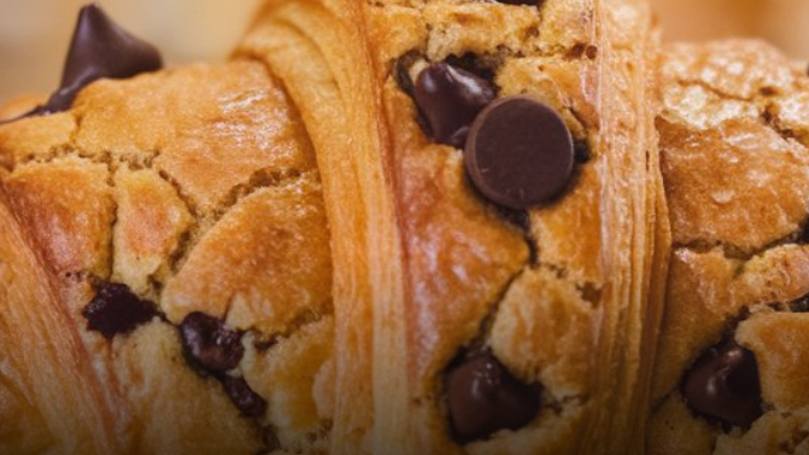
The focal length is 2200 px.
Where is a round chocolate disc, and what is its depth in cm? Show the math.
Position in the image: (520, 152)
Edge pixels: (493, 101), (544, 202)
Span in pixels = √((544 - 493)² + (202 - 101)²) = 113 px
Real span ≈ 1.2 cm
Depth = focal length · real span / span in pixels = 2200 · 1.2 / 113 = 23.4 cm
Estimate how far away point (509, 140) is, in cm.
24.4
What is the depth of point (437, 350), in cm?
24.2
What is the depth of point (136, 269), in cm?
25.5
